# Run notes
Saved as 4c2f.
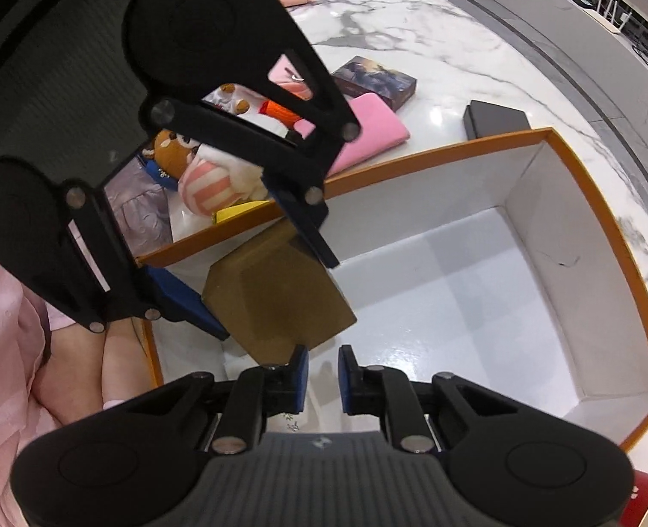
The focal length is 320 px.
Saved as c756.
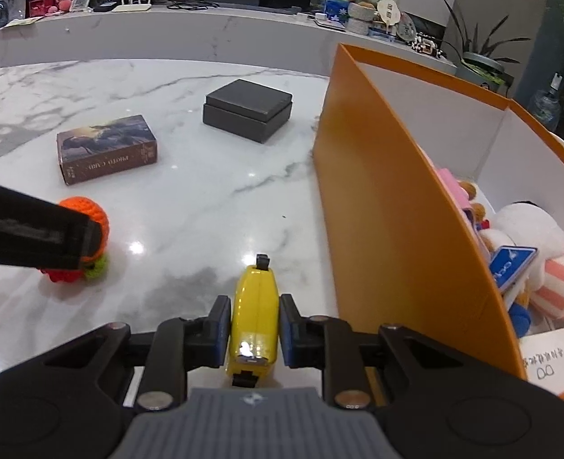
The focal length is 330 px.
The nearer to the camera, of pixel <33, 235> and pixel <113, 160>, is pixel <33, 235>.
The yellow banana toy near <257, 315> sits 12 cm from the camera.
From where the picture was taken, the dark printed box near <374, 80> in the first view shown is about 32 cm away.
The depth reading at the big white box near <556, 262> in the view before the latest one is 22 cm.
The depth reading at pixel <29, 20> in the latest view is 120 cm.
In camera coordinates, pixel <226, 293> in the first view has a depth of 16 cm.
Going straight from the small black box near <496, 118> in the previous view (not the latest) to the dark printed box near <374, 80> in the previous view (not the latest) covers 14 cm.
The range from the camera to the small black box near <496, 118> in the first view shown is 28 cm.
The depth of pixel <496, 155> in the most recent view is 32 cm.
